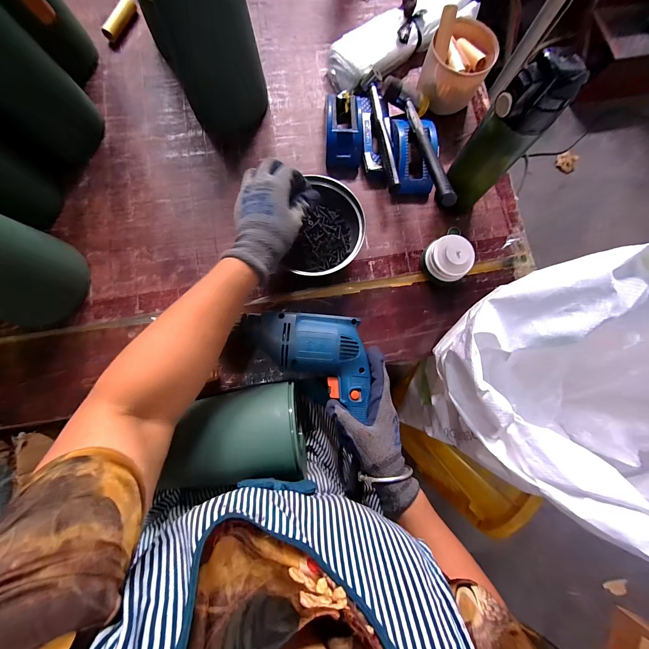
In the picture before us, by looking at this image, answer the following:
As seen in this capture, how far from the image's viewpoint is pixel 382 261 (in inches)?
18.84

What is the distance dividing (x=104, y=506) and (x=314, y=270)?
337 millimetres

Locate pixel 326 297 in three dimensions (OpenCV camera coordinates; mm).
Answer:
(4, -43, 468)

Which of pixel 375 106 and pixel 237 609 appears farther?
pixel 375 106

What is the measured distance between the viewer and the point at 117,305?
0.444m

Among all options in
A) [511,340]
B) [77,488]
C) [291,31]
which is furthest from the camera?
[291,31]

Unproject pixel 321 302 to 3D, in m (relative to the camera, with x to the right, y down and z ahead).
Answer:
(-0.004, -0.035, 0.465)

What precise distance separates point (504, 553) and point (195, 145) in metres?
1.489

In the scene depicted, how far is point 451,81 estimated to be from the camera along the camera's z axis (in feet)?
1.555

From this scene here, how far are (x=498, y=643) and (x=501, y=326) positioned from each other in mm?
256

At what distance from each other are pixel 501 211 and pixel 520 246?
0.069 meters

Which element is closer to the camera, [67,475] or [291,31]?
[67,475]

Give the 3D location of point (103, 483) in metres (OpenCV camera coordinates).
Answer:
(-0.155, 0.112, 0.203)

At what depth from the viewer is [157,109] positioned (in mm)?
499

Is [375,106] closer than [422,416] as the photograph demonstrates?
Yes

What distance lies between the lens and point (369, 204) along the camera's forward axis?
490mm

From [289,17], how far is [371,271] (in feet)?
1.755

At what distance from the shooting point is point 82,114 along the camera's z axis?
0.456m

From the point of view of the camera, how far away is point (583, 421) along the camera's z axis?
351 mm

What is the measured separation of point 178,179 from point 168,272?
0.163 meters

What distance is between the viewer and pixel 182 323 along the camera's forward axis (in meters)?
0.289

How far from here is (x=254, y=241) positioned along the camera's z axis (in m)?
0.319

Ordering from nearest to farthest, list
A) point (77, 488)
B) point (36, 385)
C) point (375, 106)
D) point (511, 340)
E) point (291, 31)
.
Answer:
point (77, 488) < point (511, 340) < point (36, 385) < point (375, 106) < point (291, 31)
